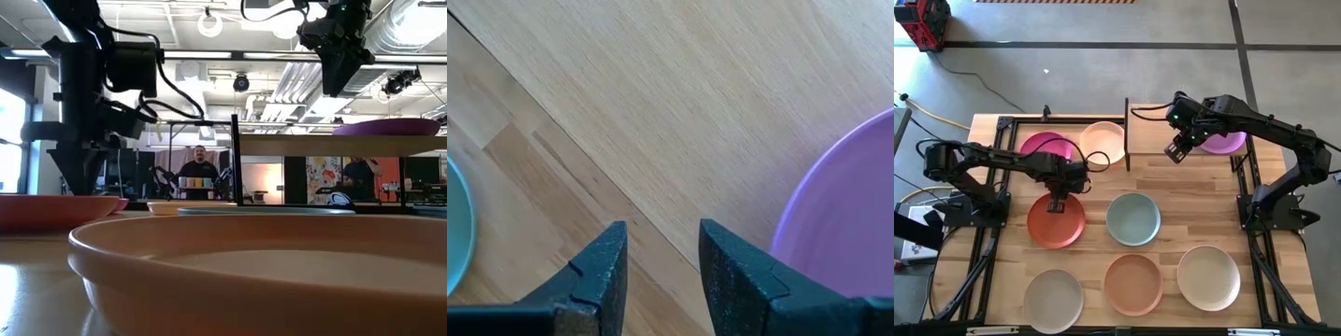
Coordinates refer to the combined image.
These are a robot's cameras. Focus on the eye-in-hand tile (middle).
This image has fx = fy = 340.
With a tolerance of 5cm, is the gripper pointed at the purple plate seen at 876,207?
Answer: No
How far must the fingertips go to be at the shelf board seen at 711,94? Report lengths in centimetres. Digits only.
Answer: 10.1
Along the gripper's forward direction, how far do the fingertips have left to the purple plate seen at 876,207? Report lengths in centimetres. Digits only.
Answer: 7.3
